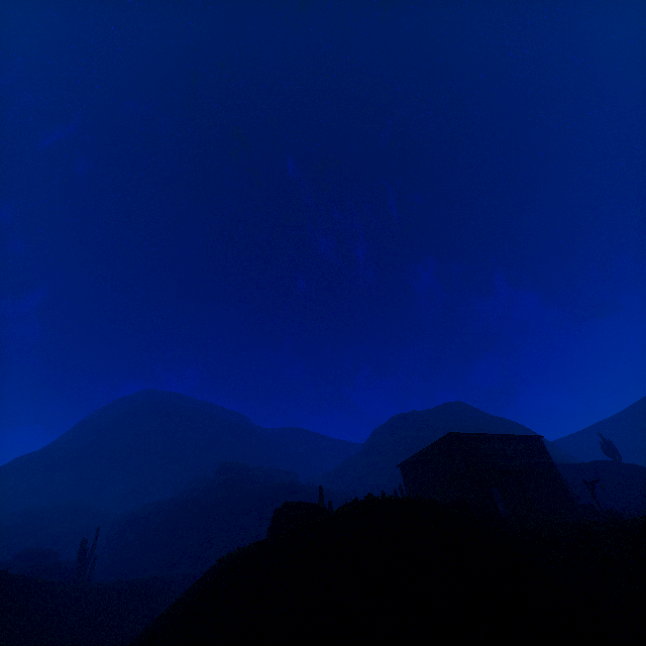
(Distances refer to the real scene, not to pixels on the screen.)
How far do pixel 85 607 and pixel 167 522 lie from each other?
23764mm

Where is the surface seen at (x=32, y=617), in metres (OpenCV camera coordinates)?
(-19.39, 19.66, 21.58)

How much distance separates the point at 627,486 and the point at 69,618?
5453 centimetres

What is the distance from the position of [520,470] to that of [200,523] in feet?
138

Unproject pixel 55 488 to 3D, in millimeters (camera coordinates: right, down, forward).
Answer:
(-58026, 35734, 69938)

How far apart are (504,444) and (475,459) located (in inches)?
152

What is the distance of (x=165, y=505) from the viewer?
5116cm

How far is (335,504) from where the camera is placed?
1962 inches

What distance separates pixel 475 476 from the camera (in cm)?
2289

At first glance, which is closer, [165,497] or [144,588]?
[144,588]

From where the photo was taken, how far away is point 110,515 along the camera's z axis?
187 feet

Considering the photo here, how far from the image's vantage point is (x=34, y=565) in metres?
33.7

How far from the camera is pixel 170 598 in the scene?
1202 inches

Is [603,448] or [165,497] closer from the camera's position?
[603,448]

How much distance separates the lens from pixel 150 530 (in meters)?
46.6

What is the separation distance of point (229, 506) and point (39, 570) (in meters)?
21.1

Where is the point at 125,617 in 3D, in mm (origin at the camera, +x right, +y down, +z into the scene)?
(-15751, 23485, 25781)

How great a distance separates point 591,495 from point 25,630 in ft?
134

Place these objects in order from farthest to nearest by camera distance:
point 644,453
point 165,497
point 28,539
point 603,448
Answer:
point 644,453, point 165,497, point 28,539, point 603,448

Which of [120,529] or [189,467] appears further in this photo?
[189,467]

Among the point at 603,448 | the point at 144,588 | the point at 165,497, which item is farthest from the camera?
the point at 165,497

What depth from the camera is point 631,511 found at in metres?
30.9

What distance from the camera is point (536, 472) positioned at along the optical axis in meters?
23.6
